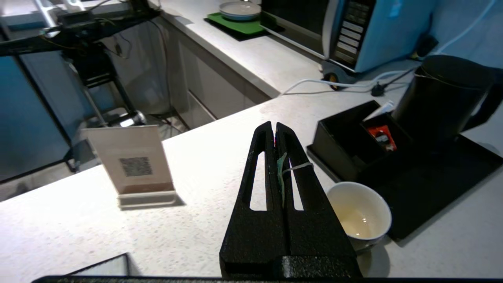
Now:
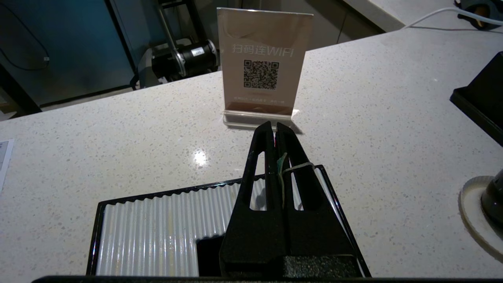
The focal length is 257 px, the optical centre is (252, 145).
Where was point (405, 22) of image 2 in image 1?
[281, 90]
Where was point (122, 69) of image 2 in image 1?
[55, 144]
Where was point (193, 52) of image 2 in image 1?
[122, 124]
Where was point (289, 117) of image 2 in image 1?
[174, 191]
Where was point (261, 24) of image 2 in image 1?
[122, 134]
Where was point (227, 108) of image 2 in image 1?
[121, 193]
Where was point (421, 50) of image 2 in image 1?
[290, 114]
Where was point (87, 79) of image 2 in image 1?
[16, 160]
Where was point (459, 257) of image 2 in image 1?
out of view
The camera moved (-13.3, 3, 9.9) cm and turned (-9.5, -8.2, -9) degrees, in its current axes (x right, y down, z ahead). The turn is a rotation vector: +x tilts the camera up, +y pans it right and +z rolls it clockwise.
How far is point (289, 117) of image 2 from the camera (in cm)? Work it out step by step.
Same point in image 1: (174, 191)
Lens distortion: small
Corrected for the turn = (174, 191) rotated by (9.5, 8.2, 9) degrees = (211, 138)
Disparity in x = 211 - 289 = -78 px
Pixels from centre = 211 - 252 = -41 px
Depth = (focal length · move right - pixels from centre · move ahead) / disparity = (257 · (-13.3) - (-41) · 9.9) / (-78) = (-3418.1 - (-405.9)) / (-78) = -3012.2 / (-78) = 38.6 cm
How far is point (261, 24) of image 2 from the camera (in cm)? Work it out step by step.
Same point in image 1: (122, 134)
Lens distortion: small
Corrected for the turn = (122, 134) rotated by (9.5, 8.2, 9) degrees = (169, 76)
Disparity in x = 169 - 261 = -92 px
Pixels from centre = 169 - 252 = -83 px
Depth = (focal length · move right - pixels from centre · move ahead) / disparity = (257 · (-13.3) - (-83) · 9.9) / (-92) = (-3418.1 - (-821.7)) / (-92) = -2596.4 / (-92) = 28.2 cm
